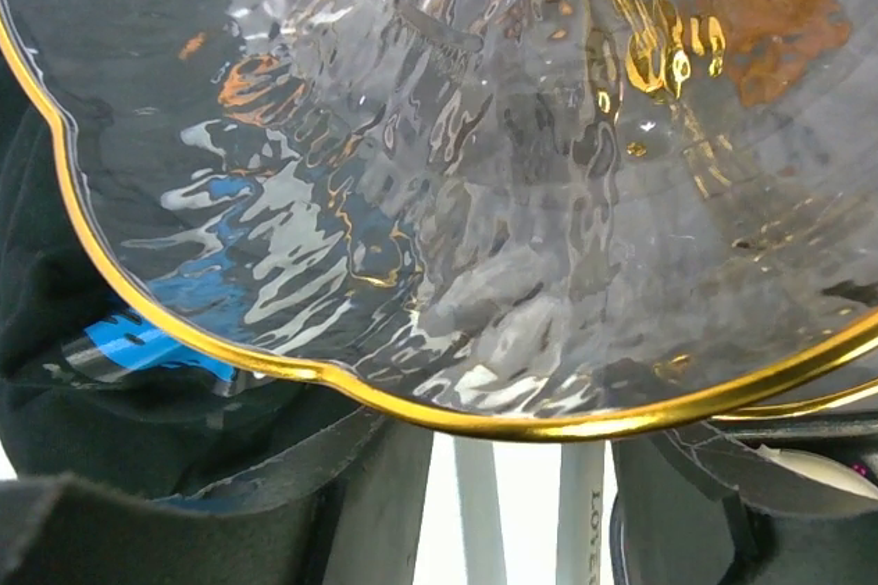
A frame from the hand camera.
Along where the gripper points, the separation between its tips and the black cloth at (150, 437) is 2.0cm.
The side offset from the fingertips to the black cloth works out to 13.7cm to the left.
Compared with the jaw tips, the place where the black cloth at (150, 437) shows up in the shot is lower.
